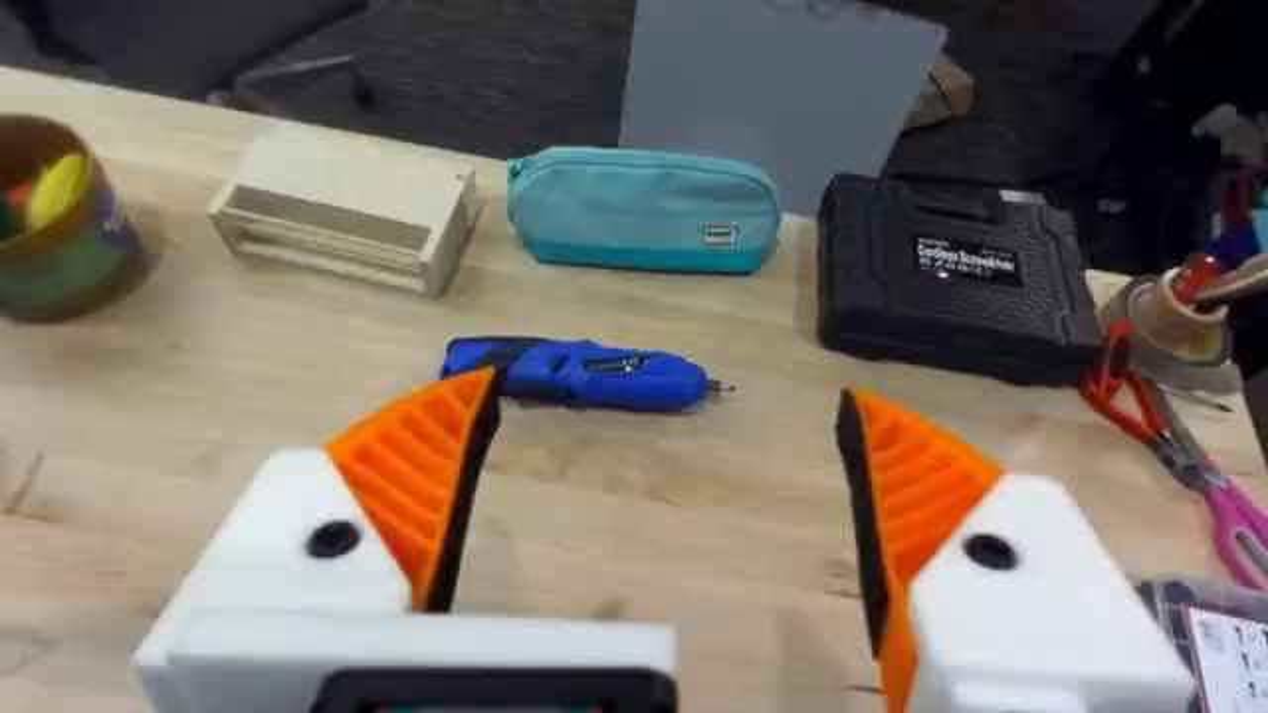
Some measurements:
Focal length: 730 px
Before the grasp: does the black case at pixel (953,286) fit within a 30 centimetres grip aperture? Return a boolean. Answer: True
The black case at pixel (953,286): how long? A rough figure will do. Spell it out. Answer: Twenty-two centimetres
